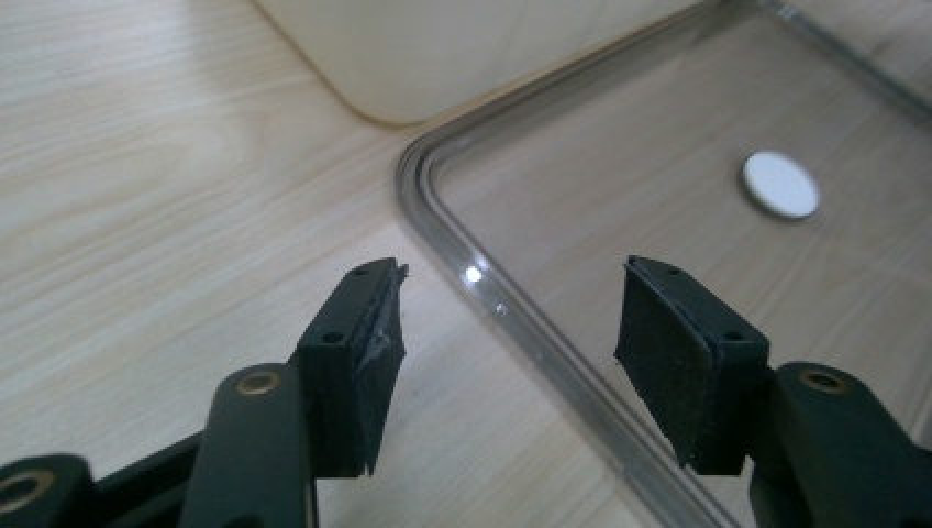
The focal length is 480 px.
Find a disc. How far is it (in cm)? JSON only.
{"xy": [779, 185], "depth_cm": 21.3}
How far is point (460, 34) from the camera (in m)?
0.155
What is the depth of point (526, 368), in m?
0.151
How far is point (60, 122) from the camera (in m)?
0.156
